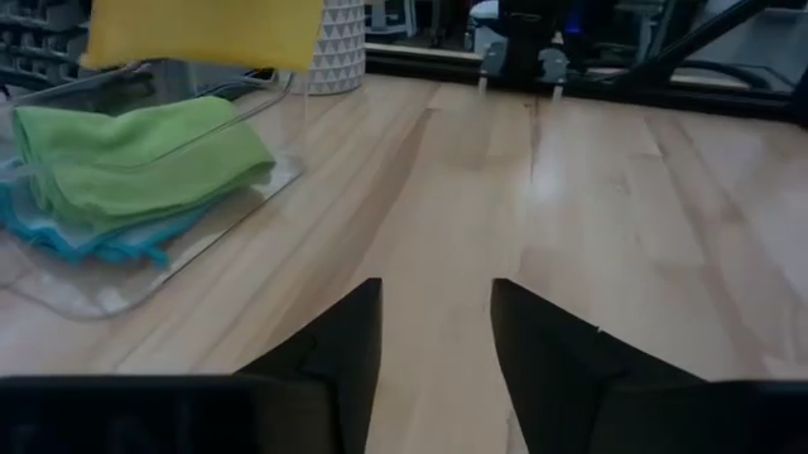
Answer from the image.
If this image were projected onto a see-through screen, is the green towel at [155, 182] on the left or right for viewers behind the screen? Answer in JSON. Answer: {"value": "right"}
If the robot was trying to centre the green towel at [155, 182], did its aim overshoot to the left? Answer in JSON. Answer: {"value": "no"}
